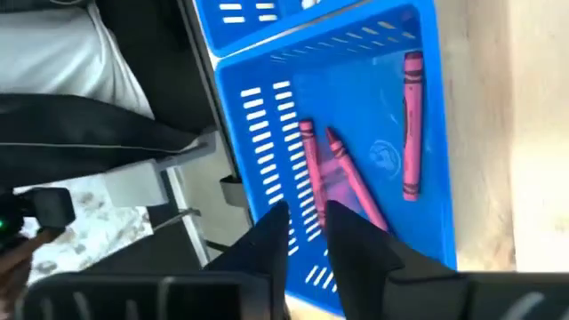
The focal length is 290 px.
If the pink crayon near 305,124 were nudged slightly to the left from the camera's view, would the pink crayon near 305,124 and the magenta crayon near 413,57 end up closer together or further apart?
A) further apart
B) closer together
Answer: A
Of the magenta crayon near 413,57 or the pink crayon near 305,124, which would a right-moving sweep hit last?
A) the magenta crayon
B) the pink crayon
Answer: A
